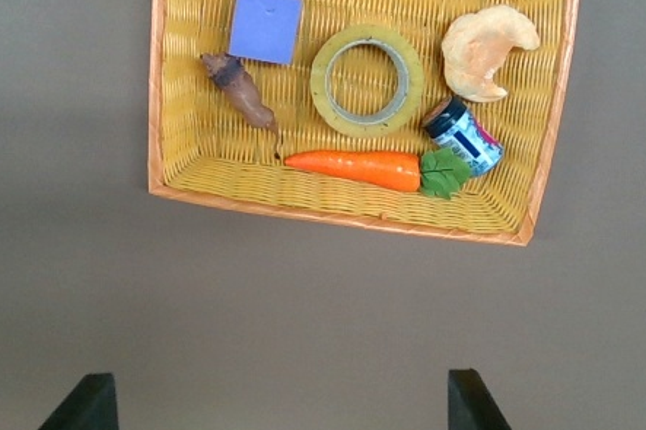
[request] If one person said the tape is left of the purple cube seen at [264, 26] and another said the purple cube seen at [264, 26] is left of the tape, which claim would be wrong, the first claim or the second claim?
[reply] the first claim
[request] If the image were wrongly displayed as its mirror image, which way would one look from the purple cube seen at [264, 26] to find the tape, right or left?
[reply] left
